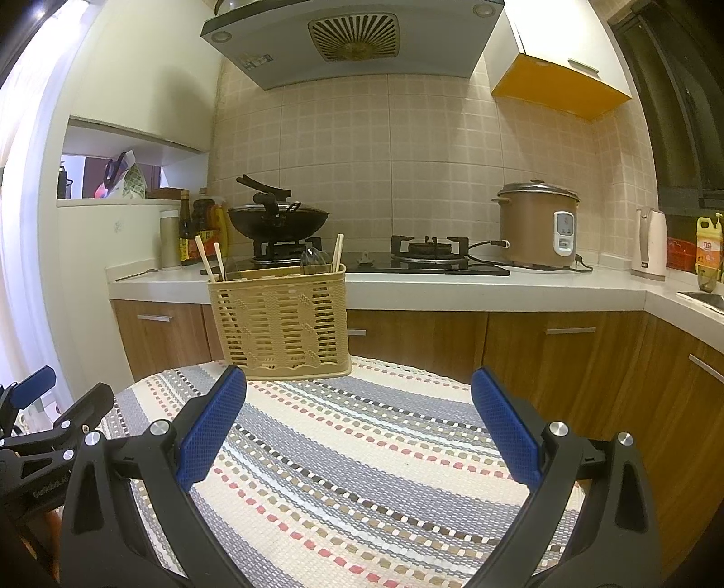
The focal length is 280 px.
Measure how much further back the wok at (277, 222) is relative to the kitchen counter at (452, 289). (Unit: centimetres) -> By about 21.8 centimetres.
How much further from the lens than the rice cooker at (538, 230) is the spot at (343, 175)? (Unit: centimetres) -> 36.2 centimetres.
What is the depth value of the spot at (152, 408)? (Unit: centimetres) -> 27.4 centimetres from the camera.
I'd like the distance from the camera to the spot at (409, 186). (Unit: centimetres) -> Looks like 99.0 centimetres.
